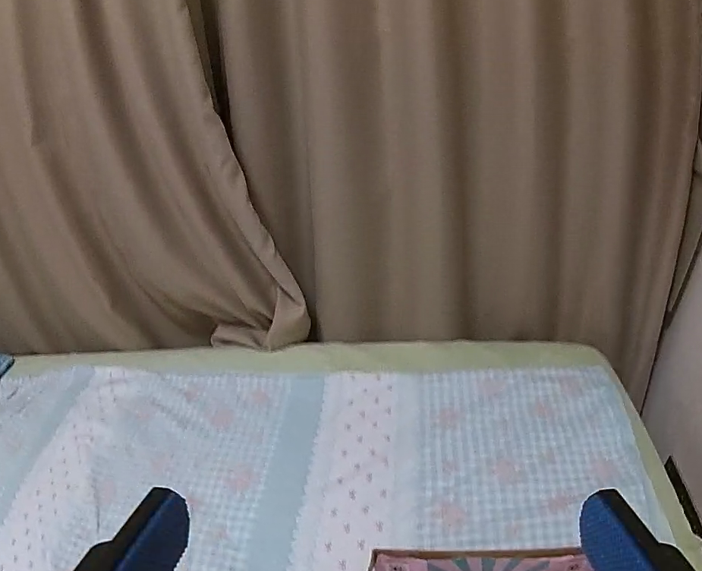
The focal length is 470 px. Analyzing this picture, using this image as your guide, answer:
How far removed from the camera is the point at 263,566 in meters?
0.556

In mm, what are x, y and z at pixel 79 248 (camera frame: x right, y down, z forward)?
(-656, -113, 991)

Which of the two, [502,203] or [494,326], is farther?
[494,326]

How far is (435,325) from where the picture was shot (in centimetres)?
101.6

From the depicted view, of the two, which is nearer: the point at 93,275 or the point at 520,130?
the point at 520,130

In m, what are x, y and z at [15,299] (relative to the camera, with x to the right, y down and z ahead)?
(-0.957, -0.004, 1.078)

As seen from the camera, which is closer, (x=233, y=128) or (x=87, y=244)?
(x=233, y=128)

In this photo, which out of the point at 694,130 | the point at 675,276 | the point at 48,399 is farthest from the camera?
the point at 48,399

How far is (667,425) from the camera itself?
0.827 m

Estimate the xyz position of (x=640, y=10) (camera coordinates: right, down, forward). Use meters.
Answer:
(0.512, -0.541, 0.628)

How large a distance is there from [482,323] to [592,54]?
0.644m

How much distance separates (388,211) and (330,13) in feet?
1.365

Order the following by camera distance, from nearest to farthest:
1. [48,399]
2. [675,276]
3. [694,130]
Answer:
[694,130], [675,276], [48,399]

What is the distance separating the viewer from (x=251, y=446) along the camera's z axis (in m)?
0.762

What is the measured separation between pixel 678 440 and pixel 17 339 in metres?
1.760

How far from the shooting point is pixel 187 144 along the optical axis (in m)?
0.861

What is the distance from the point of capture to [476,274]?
0.985m

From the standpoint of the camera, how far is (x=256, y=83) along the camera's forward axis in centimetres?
82.6

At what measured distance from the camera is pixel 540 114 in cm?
79.1

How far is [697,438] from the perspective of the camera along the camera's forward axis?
70.0cm

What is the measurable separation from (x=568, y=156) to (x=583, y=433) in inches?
21.00

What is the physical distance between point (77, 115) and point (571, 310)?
47.40 inches

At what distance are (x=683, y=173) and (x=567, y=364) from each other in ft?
1.493
